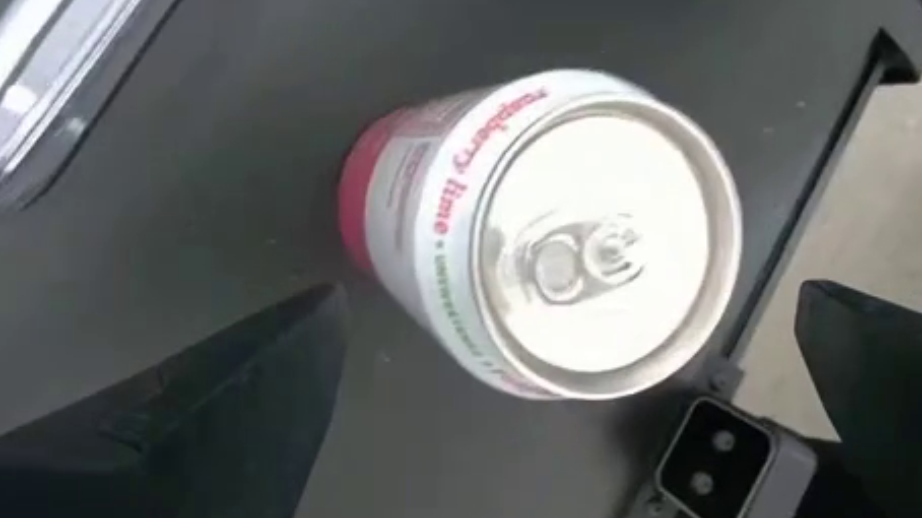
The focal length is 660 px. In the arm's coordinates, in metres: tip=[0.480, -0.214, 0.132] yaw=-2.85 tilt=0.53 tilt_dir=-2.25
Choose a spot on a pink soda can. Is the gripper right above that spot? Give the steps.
Pink soda can: pixel (545, 244)
Going straight down, the gripper lands at: (557, 308)
Error right in the picture ~ -0.003 m
Error up in the picture ~ 0.011 m
Picture right, in the arm's axes = (cos(yaw), sin(yaw)) = (cos(-2.85), sin(-2.85)) = (-0.958, -0.287)
Picture up, in the arm's axes = (-sin(yaw), cos(yaw)) = (0.287, -0.958)
Move = error right * picture right + error up * picture up = -0.003 * (-0.958, -0.287) + 0.011 * (0.287, -0.958) = (0.006, -0.010) m
Target = tip + move = (0.480, -0.214) + (0.006, -0.010) = (0.486, -0.224) m
Length of the move = sqrt(0.006**2 + (-0.010)**2) = 0.012 m
Lined up (within 0.02 m)? 0.012 < 0.02, so yes
